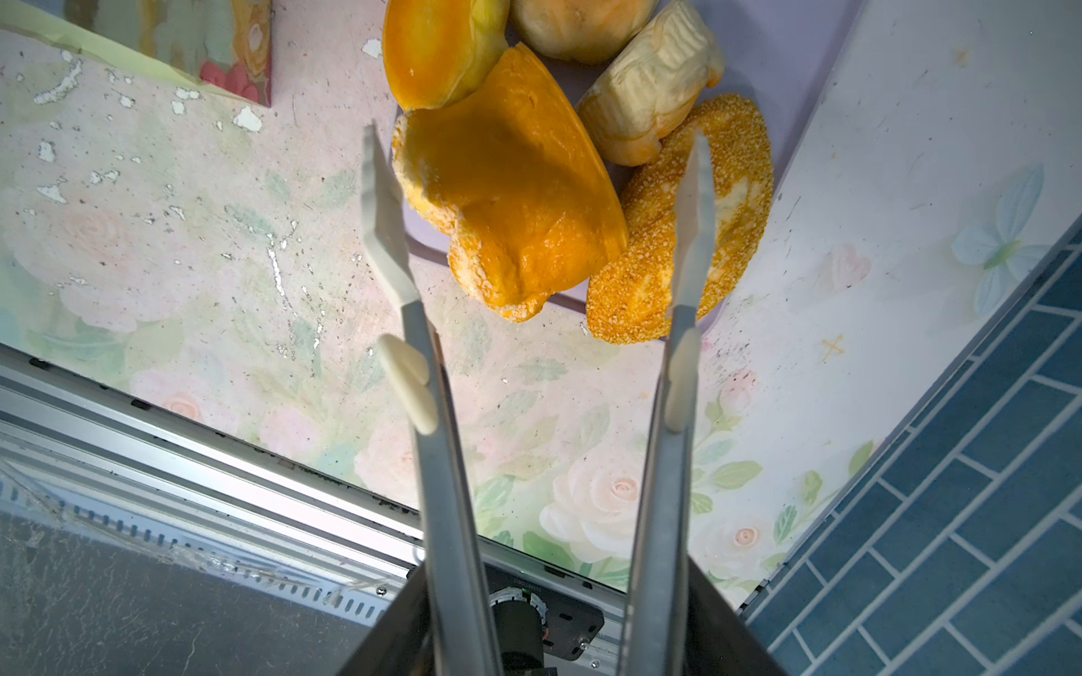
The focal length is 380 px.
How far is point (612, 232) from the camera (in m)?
0.19
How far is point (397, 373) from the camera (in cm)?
8.6
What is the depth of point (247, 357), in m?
0.30
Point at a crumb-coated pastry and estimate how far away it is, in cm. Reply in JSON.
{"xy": [501, 172], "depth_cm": 17.6}
